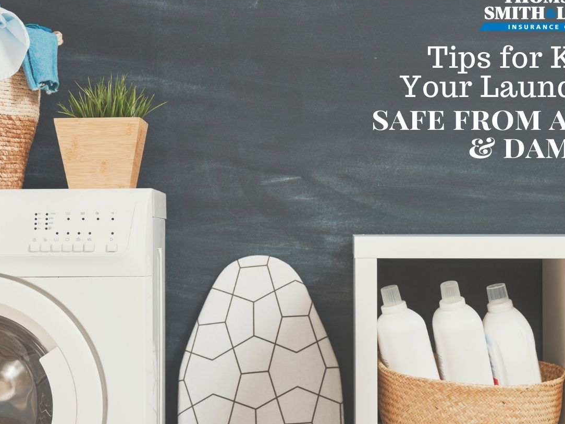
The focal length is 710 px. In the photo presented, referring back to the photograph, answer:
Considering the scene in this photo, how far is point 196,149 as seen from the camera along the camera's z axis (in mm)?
1840

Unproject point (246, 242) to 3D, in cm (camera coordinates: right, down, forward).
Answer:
(-9, 8, 184)

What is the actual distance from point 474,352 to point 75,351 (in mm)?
803

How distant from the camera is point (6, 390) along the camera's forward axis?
4.93 feet

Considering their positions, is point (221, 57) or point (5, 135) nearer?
point (5, 135)

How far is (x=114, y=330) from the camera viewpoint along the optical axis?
4.80 ft

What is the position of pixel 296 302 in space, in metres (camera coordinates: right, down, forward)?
(0.04, 0.23, 1.78)

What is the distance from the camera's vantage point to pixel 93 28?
6.11 ft

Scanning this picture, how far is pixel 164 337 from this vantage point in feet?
5.88

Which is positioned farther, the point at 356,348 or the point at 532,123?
the point at 532,123

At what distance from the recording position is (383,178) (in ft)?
5.94

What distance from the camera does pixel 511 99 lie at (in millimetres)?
1801

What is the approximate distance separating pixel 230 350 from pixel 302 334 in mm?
184

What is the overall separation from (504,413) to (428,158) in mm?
684

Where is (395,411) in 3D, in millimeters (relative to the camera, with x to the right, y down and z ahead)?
(232, 410, 1453)

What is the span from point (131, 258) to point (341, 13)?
0.84 metres

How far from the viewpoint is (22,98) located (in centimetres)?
157

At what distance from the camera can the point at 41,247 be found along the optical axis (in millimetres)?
1446

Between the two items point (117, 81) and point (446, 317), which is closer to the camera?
point (446, 317)

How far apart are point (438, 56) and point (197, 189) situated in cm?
70

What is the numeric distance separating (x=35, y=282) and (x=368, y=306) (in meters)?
0.68
